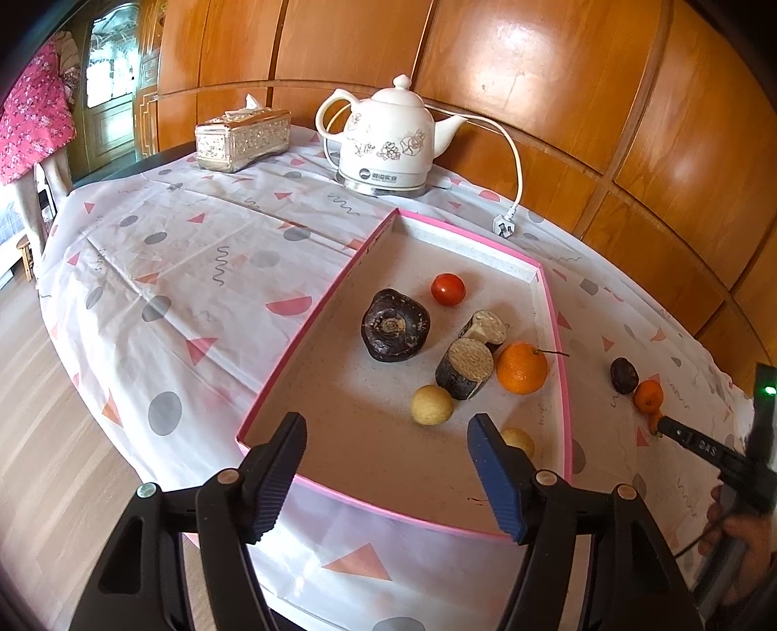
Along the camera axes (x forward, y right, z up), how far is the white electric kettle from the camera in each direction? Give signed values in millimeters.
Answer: 346, 10, 275
